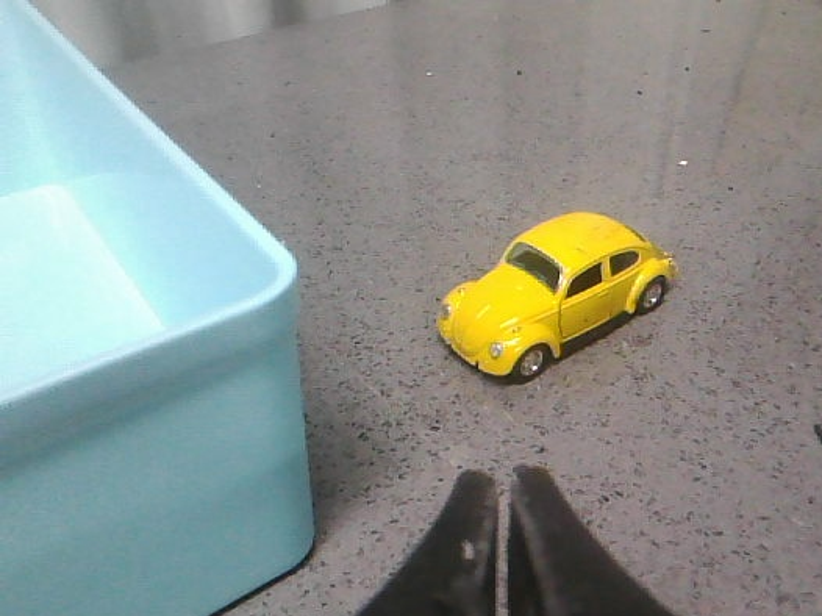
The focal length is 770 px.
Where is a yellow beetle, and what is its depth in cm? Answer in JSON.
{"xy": [582, 269], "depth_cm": 29.7}
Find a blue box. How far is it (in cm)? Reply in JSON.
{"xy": [153, 472], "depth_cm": 17.5}
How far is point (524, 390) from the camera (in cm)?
29.9
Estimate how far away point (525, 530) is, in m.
0.093
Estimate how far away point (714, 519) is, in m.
0.250
